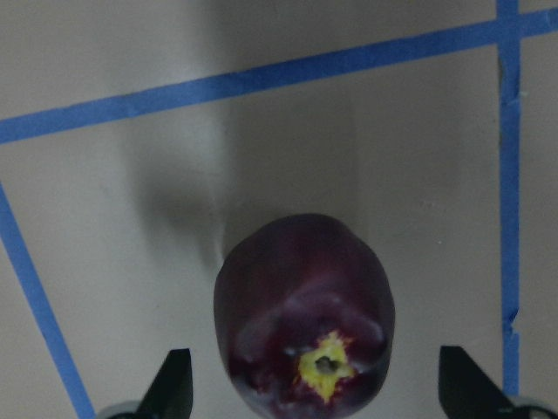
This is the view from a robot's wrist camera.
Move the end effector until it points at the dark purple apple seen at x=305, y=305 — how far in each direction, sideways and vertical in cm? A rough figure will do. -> 0 cm left, then 3 cm up
